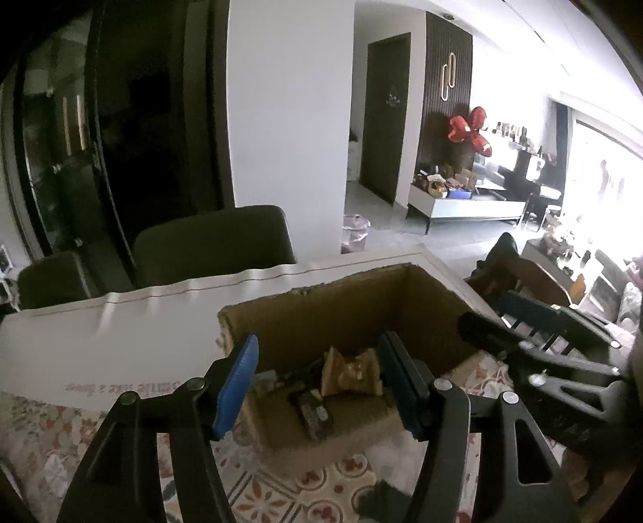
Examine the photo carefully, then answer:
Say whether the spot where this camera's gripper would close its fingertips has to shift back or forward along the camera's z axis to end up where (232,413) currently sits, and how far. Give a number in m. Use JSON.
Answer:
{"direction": "back", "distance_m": 0.055}

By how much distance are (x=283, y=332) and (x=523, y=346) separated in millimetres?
230

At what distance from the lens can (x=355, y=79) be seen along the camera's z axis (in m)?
2.724

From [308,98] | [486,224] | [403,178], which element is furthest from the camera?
[486,224]

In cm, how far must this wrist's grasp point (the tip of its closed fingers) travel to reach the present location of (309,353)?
18.8

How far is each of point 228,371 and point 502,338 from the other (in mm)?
129

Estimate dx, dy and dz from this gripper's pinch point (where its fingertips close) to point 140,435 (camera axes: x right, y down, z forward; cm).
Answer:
(-5.6, 1.7, -8.1)

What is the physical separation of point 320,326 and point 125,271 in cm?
156.2

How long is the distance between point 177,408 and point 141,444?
0.065ft

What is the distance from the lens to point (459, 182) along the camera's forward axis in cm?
213.8

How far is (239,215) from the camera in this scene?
20.30 inches

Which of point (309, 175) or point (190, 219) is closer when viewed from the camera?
point (190, 219)

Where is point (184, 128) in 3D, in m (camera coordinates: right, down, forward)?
(-0.715, -0.768, 1.007)

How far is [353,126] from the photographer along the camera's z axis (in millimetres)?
3118

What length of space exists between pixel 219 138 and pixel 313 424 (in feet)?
3.730

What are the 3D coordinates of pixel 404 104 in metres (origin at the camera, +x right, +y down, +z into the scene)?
(0.914, -1.786, 2.058)

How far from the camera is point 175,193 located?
1.191 m

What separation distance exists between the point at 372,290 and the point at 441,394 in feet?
0.726

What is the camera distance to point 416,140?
2.061 m

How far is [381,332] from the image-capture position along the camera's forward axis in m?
0.345

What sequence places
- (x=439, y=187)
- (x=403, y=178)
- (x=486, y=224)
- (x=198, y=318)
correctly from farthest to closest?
(x=486, y=224) > (x=403, y=178) > (x=439, y=187) > (x=198, y=318)

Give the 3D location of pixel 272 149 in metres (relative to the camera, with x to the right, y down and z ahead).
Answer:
(-0.221, -0.591, 1.060)

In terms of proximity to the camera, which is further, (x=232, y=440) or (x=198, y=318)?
(x=198, y=318)

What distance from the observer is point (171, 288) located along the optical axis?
1.503 ft

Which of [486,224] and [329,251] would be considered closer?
[329,251]

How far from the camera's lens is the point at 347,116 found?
106.3 cm

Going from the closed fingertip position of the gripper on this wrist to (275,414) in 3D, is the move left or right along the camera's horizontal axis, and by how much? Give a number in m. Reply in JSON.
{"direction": "left", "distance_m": 0.053}
